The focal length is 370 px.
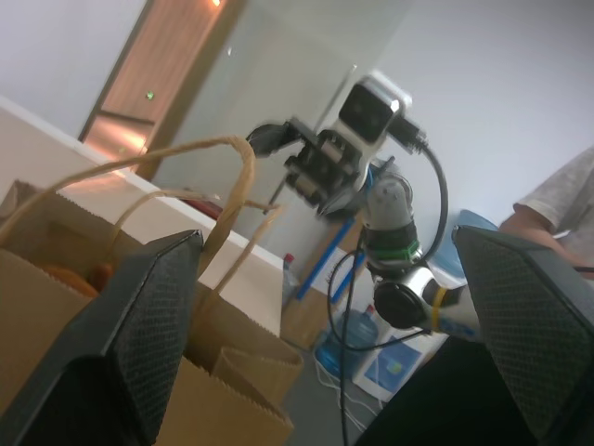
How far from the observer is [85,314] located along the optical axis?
0.198 ft

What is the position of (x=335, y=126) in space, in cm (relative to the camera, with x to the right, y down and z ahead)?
(3.0, -7.9, 29.9)

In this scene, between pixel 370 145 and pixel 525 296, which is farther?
pixel 370 145

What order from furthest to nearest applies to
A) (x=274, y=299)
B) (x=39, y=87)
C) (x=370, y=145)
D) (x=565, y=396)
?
(x=39, y=87)
(x=274, y=299)
(x=370, y=145)
(x=565, y=396)

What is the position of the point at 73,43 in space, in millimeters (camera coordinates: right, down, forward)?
(-543, -437, 877)

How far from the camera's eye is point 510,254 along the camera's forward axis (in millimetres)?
76

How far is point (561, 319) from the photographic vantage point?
0.06m

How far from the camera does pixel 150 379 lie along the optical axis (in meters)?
0.07

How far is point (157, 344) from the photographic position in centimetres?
7.0

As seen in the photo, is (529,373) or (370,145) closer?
(529,373)

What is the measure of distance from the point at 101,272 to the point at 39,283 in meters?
0.13

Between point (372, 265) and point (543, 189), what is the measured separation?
0.47 metres

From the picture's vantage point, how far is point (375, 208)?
383 millimetres

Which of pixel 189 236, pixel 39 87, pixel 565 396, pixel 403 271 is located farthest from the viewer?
pixel 39 87

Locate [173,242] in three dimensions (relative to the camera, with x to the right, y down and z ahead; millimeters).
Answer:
(-28, 4, 83)

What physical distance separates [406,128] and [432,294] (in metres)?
0.21

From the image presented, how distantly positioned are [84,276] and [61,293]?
0.445 ft

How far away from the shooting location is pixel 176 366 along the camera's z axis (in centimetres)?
8.0

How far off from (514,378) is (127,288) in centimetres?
7.8

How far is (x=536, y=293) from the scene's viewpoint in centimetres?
6.8

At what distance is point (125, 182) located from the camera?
767 mm

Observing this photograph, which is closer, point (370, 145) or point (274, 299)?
point (370, 145)

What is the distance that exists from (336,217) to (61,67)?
914 millimetres
